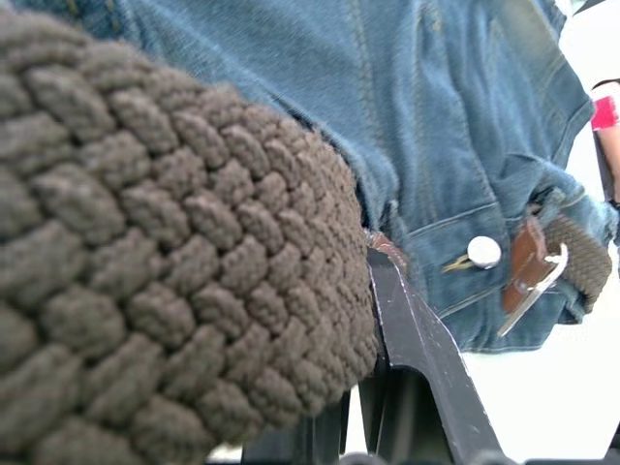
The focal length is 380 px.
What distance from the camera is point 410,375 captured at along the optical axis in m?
0.058

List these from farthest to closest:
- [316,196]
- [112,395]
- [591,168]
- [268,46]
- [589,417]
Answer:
1. [591,168]
2. [589,417]
3. [268,46]
4. [316,196]
5. [112,395]

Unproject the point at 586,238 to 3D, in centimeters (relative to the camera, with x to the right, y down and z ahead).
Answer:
(19.9, 0.6, 26.5)

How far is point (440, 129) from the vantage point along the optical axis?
20.6 cm

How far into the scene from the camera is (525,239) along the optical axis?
22.7cm

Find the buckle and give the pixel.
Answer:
[535,283]

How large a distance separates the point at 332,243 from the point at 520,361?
26.2 cm

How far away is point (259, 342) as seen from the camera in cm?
5.1

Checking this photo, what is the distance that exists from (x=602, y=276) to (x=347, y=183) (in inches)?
11.77

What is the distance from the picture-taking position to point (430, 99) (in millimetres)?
203

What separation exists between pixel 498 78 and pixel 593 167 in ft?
1.112

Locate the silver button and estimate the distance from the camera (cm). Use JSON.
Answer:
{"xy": [483, 252], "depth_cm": 21.1}

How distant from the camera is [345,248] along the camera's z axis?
0.206 ft

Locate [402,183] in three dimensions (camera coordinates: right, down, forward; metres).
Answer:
(0.045, -0.022, 0.177)

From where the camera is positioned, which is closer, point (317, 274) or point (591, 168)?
point (317, 274)

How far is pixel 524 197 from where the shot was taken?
0.243m

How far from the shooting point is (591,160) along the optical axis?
509 millimetres

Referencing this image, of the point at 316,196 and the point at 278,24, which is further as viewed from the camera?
the point at 278,24
